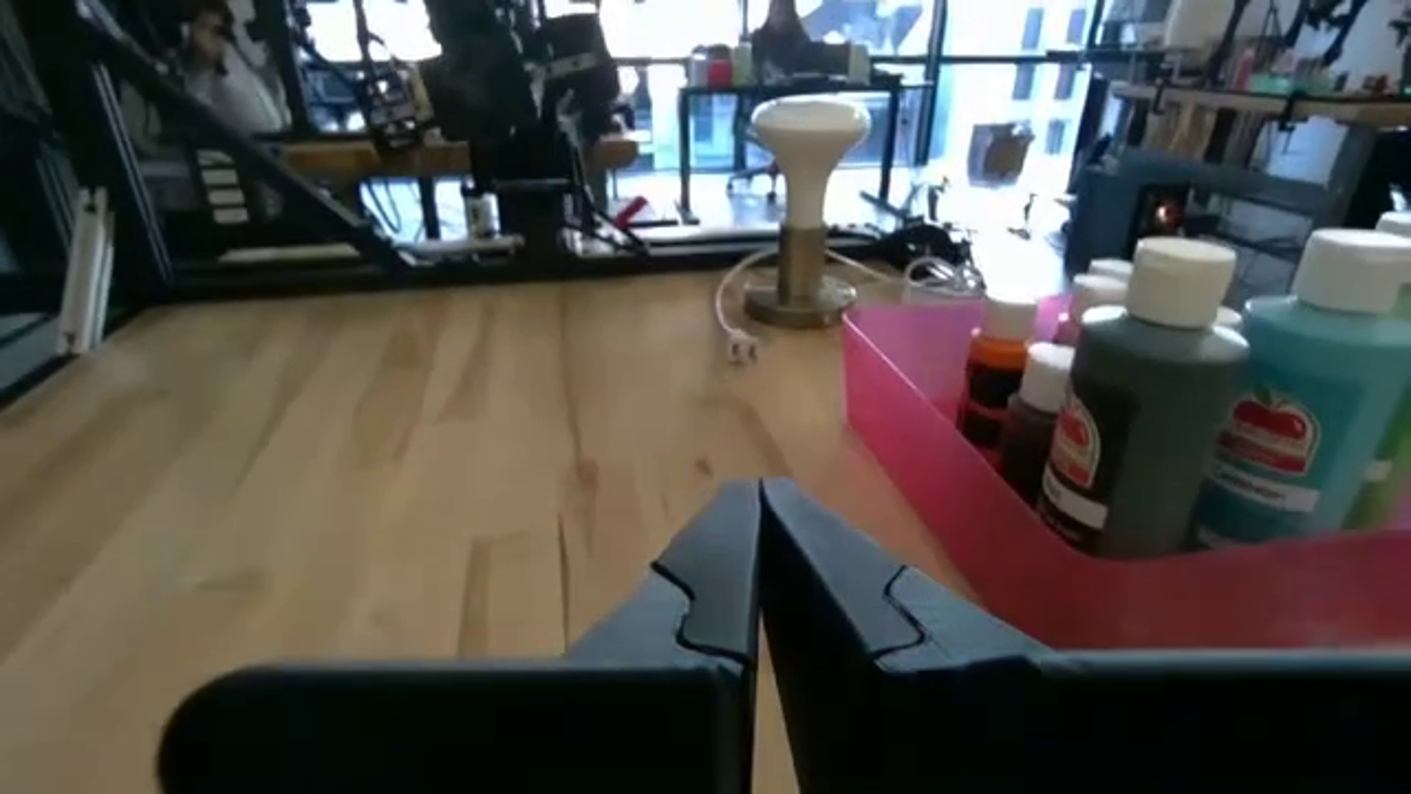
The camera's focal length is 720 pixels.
Prompt: how long is the bottle at pixel column 1158, row 360
Answer in centimetres. Just the number.
Response: 10.9

Prompt: Of the two, the pink tray and the bottle at pixel column 1158, row 360, which is closest to the camera?
Response: bottle

